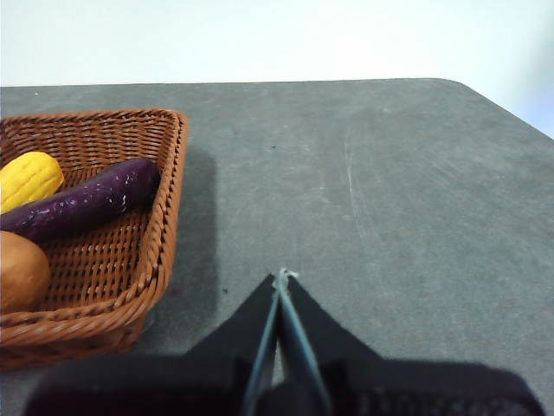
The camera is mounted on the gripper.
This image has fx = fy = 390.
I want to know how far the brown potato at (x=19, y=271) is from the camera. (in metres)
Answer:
around 0.220 metres
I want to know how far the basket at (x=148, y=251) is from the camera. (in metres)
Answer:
around 0.225 metres
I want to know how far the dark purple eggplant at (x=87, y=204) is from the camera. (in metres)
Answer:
around 0.292 metres
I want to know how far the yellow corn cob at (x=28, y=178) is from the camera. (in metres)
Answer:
around 0.317 metres
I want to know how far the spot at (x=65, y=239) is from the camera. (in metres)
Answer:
around 0.312 metres
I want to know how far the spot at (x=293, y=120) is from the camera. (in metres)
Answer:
around 0.569 metres
